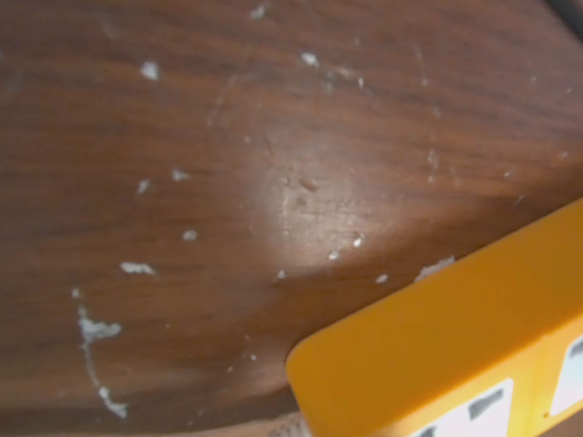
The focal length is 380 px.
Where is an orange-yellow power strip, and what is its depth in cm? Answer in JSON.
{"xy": [470, 360], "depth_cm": 8.7}
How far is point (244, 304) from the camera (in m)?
0.085
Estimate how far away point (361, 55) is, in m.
0.070
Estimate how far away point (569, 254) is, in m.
0.101
